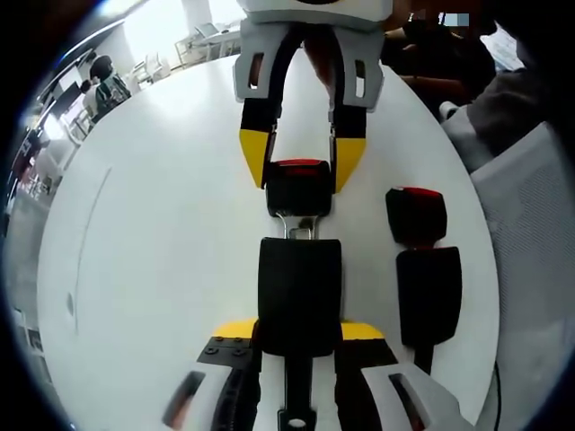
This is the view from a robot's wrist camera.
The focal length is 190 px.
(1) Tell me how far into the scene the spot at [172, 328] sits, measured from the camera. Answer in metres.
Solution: 0.119
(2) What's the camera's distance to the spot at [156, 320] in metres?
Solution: 0.121
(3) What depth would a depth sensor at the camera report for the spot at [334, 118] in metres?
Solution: 0.106
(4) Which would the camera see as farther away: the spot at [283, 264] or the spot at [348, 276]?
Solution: spot at [348, 276]
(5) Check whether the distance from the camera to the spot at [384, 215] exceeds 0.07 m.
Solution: yes
